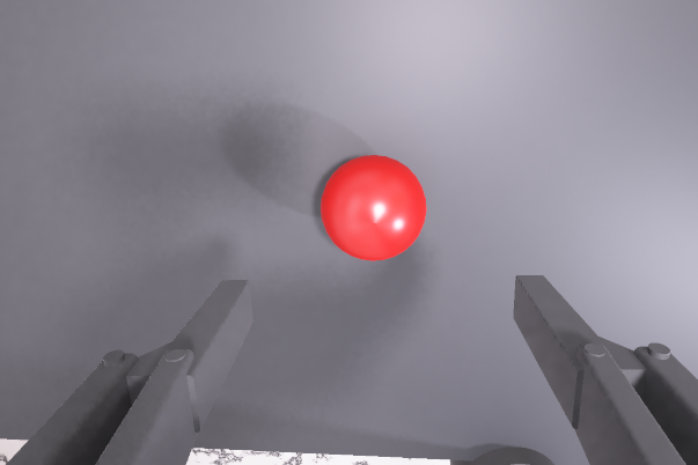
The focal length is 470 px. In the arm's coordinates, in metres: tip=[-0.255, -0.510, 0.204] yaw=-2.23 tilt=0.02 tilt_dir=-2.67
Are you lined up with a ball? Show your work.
Ball: at (373, 207)
Where the gripper would land: (376, 204)
Offset right in the image ≈ -0.002 m
Offset up in the image ≈ -0.001 m
Image right, in the arm's axes = (cos(yaw), sin(yaw)) = (cos(-2.23), sin(-2.23)) = (-0.612, -0.790)
Image up, in the arm's axes = (-sin(yaw), cos(yaw)) = (0.790, -0.612)
Move = offset right × image right + offset up × image up = -0.002 × (-0.612, -0.790) + (-0.001) × (0.790, -0.612) = (0.000, 0.002) m
New position = tip + move = (-0.255, -0.510) + (0.000, 0.002) = (-0.255, -0.508) m
Length of the move = √(0.000² + 0.002²) = 0.002 m
Lined up (within 0.02 m)? 0.002 < 0.02, so yes
